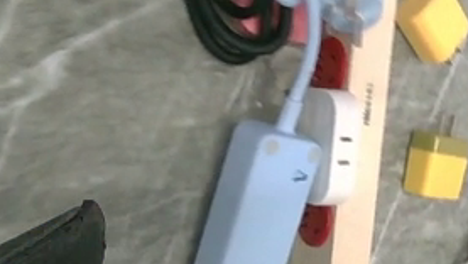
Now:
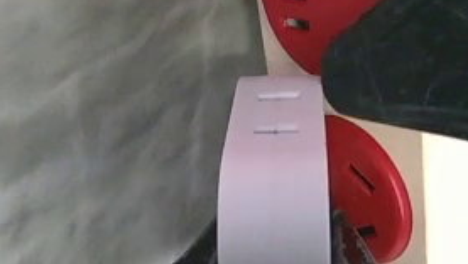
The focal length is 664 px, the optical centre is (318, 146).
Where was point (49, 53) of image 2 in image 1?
[124, 203]
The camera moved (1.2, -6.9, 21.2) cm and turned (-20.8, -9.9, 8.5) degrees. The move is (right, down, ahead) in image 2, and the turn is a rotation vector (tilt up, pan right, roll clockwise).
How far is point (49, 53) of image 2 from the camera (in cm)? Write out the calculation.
Same point in image 1: (124, 203)
Lens distortion: small
Corrected for the turn = (124, 203) rotated by (20.8, 9.9, -8.5) degrees = (233, -20)
Disparity in x = 233 - 49 = 184 px
Pixels from centre = 233 - 318 = -85 px
Depth = (focal length * move right - pixels from centre * move ahead) / disparity = (664 * 1.2 - (-85) * 21.2) / 184 = (796.8 - (-1802)) / 184 = 2598.8 / 184 = 14.1 cm
